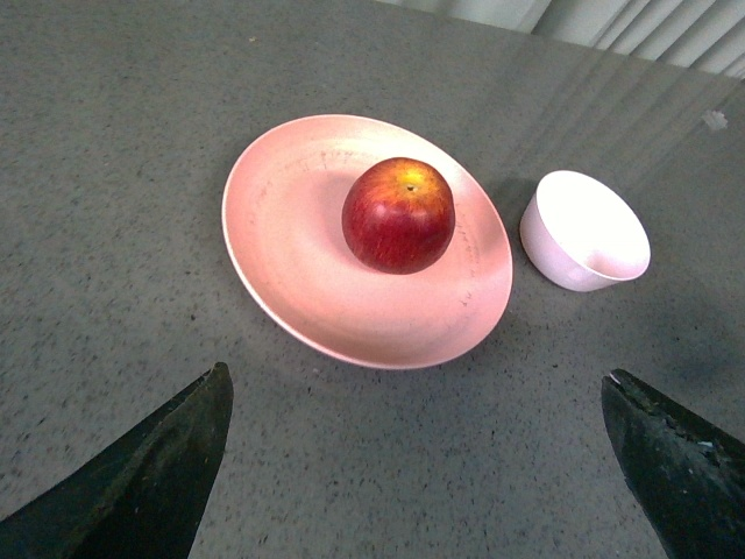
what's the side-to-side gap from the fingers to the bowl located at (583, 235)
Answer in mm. right 197
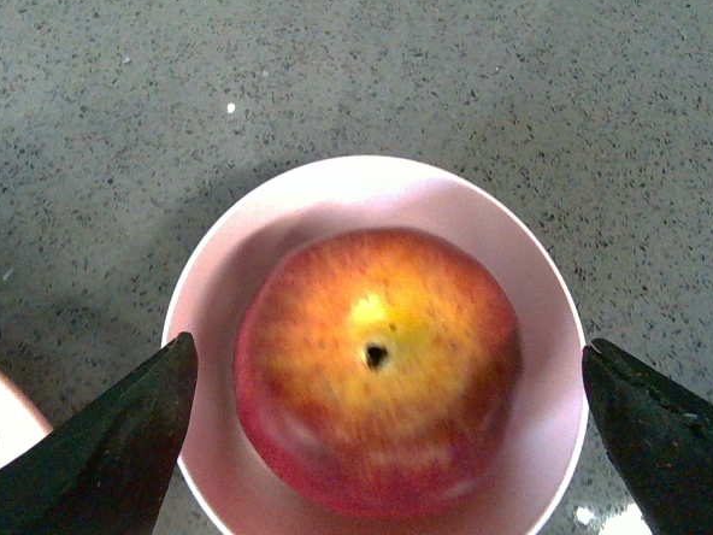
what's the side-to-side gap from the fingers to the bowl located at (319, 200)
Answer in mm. left 15
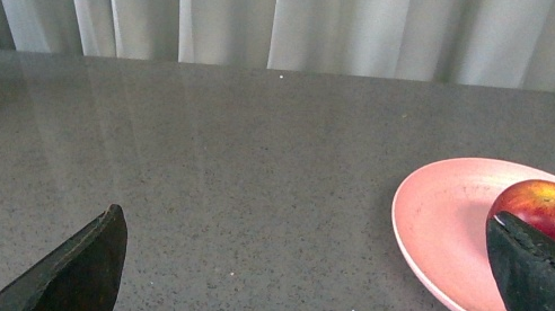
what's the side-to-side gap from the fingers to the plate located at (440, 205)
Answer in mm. right 175
